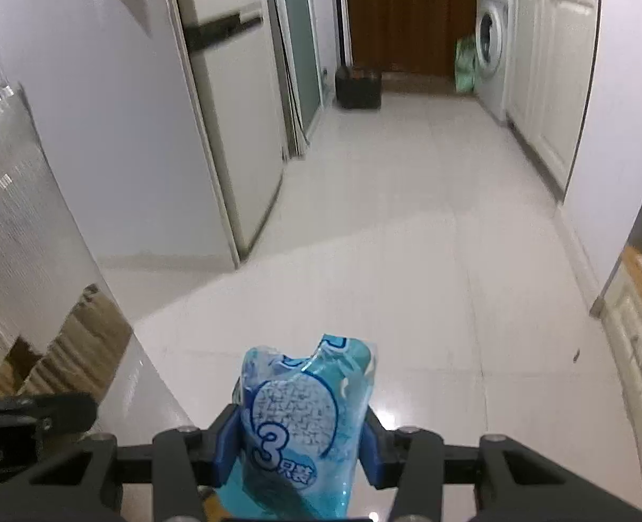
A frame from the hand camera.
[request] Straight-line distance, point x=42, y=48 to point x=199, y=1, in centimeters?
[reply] 43.9 cm
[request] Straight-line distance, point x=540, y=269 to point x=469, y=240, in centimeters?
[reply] 25.1 cm
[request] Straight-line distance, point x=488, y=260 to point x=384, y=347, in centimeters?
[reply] 47.3 cm
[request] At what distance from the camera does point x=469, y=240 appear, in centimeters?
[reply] 121.4 cm
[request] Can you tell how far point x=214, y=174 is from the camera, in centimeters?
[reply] 98.5 cm
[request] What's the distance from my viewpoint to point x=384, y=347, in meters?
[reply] 0.927 m
